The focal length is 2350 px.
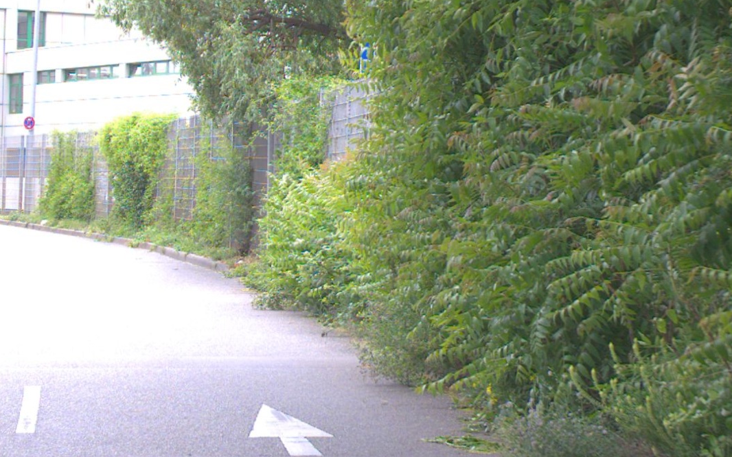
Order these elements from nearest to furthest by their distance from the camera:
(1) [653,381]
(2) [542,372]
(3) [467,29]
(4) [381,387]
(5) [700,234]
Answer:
(5) [700,234] < (1) [653,381] < (2) [542,372] < (3) [467,29] < (4) [381,387]

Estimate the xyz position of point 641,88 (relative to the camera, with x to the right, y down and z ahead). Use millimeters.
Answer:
(1393, -701, 11963)

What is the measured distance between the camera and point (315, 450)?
13606 millimetres

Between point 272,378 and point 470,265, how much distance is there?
17.2 ft

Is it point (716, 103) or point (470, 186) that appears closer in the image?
point (716, 103)

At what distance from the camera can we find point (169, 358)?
20.3m

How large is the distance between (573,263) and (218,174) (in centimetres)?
3416

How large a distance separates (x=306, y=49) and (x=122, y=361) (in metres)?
18.1

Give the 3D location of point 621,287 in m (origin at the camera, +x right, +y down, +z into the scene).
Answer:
(1.19, 0.27, 11.02)

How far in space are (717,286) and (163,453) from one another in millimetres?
4670

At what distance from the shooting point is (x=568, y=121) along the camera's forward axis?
447 inches

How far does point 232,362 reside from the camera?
20.2 m

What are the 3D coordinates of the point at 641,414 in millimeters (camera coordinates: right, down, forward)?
(1235, 830, 10670)

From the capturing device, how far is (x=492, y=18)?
41.3 ft

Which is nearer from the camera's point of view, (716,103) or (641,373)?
(716,103)

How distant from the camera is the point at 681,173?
9.70 meters

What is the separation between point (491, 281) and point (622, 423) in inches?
47.4

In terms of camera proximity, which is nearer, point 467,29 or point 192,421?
point 467,29

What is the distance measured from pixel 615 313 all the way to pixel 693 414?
3.93 feet

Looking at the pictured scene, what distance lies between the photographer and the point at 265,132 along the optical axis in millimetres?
39109

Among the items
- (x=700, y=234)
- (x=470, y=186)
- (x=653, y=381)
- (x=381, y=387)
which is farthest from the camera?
(x=381, y=387)

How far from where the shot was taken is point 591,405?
12002 millimetres

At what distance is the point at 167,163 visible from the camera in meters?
50.9
